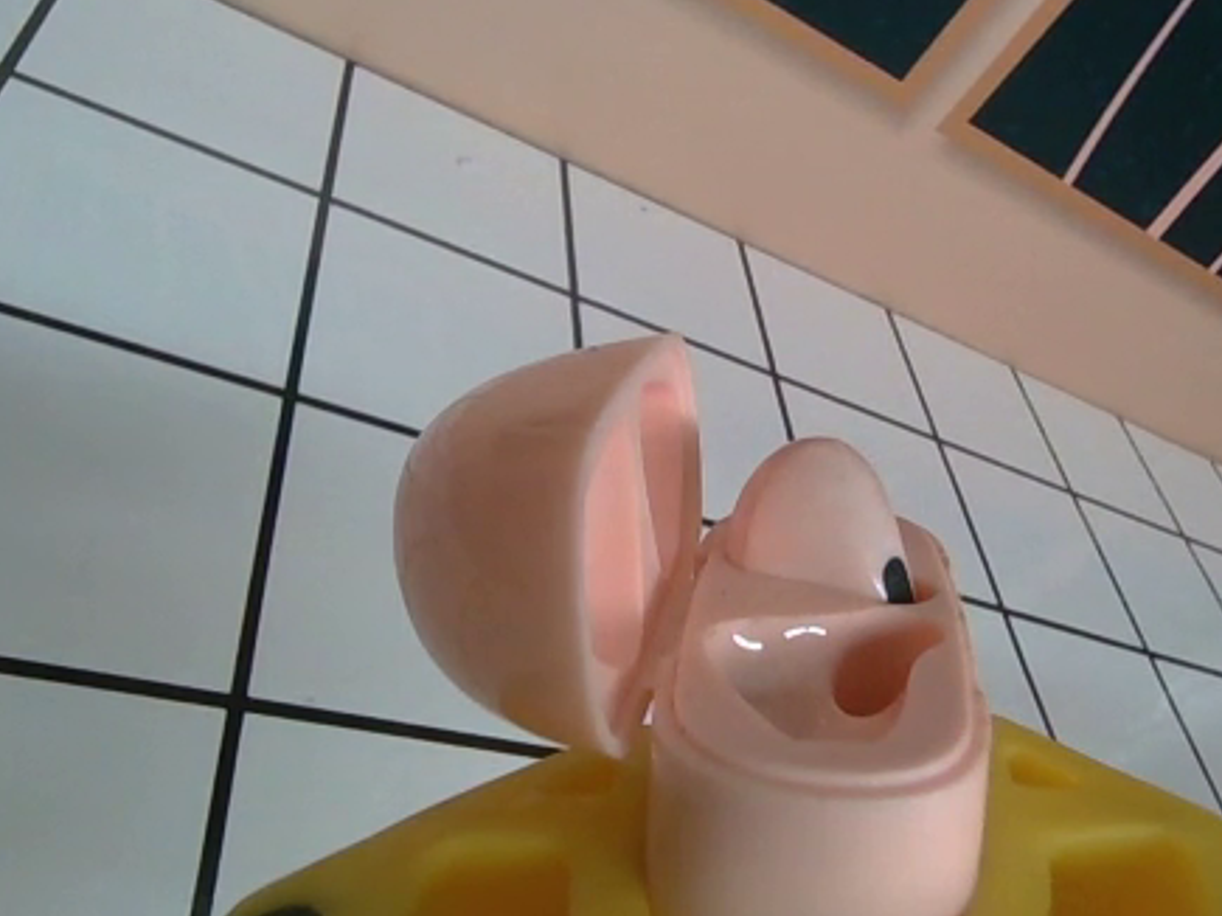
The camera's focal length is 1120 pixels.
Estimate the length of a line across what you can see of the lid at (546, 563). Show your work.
Real size ≈ 2.9 cm
Edge pixels: (546, 361), (546, 737)
Apparent size = 737 - 361 = 376 px
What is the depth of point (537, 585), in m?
0.077
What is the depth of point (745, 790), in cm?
6.3
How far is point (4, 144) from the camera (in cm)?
32.2
